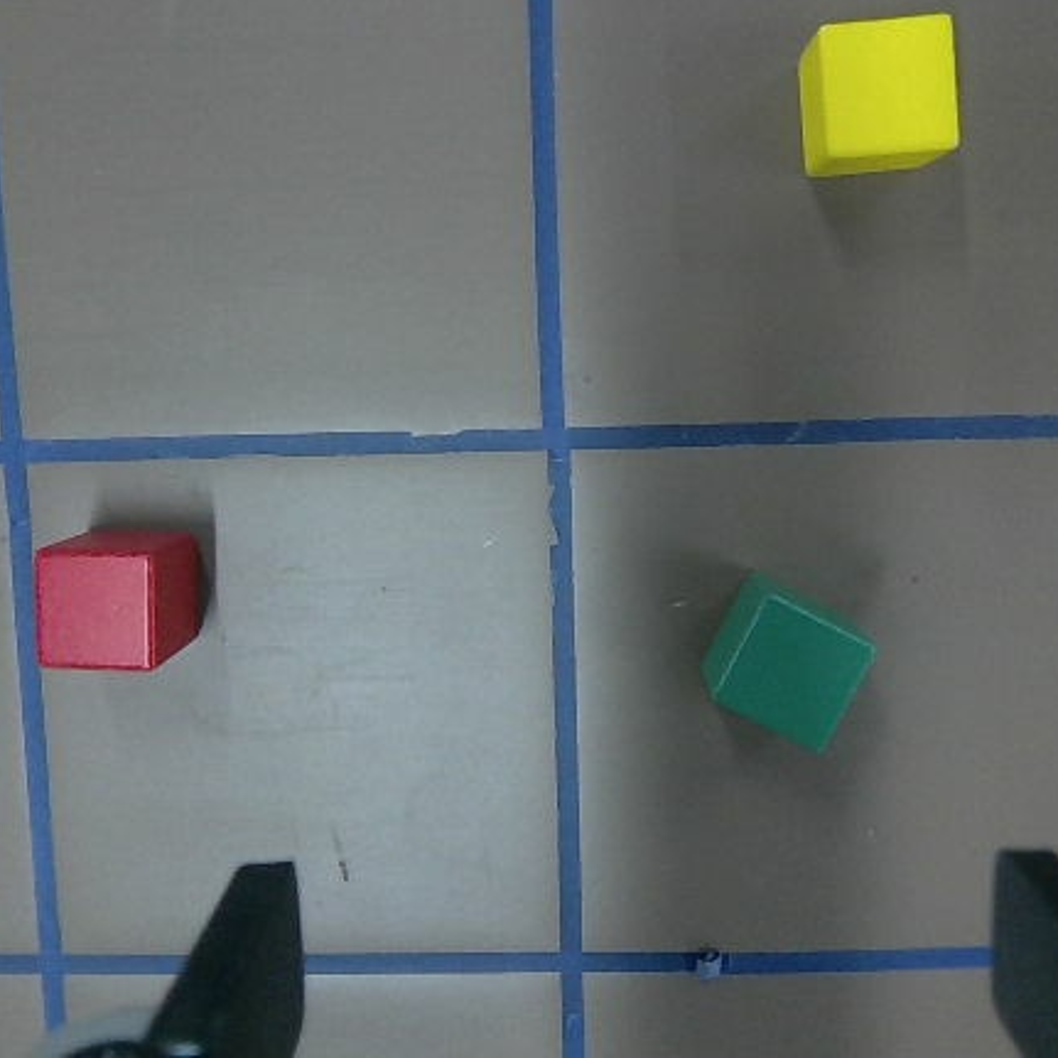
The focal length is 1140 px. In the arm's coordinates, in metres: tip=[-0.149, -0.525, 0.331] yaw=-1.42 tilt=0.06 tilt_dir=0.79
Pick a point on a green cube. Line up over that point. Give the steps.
Green cube: at (784, 666)
Spot straight below the gripper: (613, 555)
Gap right in the image ≈ 0.066 m
Gap up in the image ≈ -0.038 m
Image right, in the arm's axes = (cos(yaw), sin(yaw)) = (cos(-1.42), sin(-1.42)) = (0.150, -0.989)
Image up, in the arm's axes = (-sin(yaw), cos(yaw)) = (0.989, 0.150)
Move = gap right * image right + gap up * image up = 0.066 * (0.150, -0.989) + (-0.038) * (0.989, 0.150) = (-0.028, -0.071) m
New position = tip + move = (-0.149, -0.525) + (-0.028, -0.071) = (-0.177, -0.596) m
Distance to move = sqrt((-0.028)^2 + (-0.071)^2) = 0.076 m
Already lined up (within 0.02 m)? 0.076 >= 0.02, so no
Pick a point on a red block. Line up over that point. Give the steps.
Red block: at (119, 592)
Spot straight below the gripper: (613, 555)
Gap right in the image ≈ -0.198 m
Gap up in the image ≈ -0.005 m
Image right, in the arm's axes = (cos(yaw), sin(yaw)) = (cos(-1.42), sin(-1.42)) = (0.150, -0.989)
Image up, in the arm's axes = (-sin(yaw), cos(yaw)) = (0.989, 0.150)
Move = gap right * image right + gap up * image up = -0.198 * (0.150, -0.989) + (-0.005) * (0.989, 0.150) = (-0.035, 0.195) m
New position = tip + move = (-0.149, -0.525) + (-0.035, 0.195) = (-0.184, -0.330) m
Distance to move = sqrt((-0.035)^2 + 0.195^2) = 0.198 m
Already lined up (within 0.02 m)? 0.198 >= 0.02, so no
